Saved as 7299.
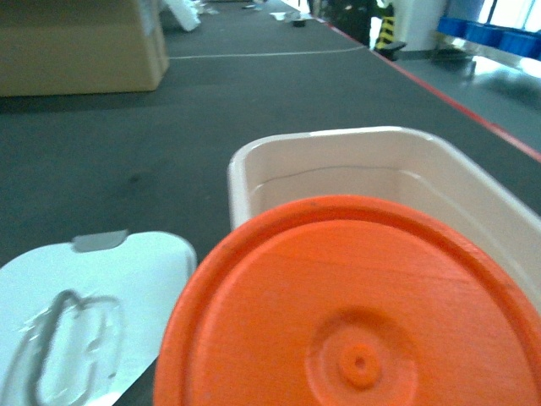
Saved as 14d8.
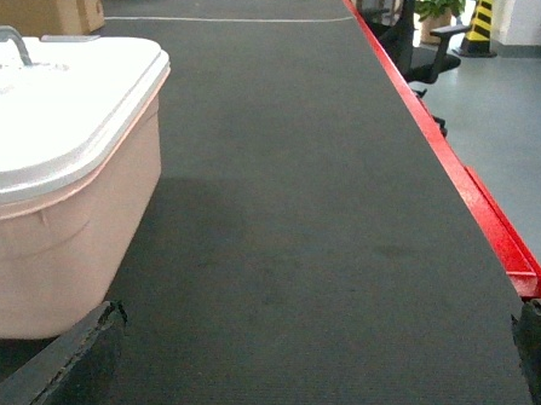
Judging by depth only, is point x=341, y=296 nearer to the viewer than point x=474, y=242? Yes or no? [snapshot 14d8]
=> Yes
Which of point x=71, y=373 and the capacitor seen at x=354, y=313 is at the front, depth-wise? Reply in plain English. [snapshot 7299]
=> The nearer to the camera, of point x=71, y=373 and the capacitor seen at x=354, y=313, is the capacitor seen at x=354, y=313.
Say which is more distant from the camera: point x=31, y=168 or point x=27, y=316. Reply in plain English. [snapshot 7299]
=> Ranking point x=31, y=168 and point x=27, y=316 by depth, the farther comes out as point x=31, y=168.
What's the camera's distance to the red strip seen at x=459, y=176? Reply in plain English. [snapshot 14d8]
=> The red strip seen at x=459, y=176 appears at a camera distance of 62.0 cm.
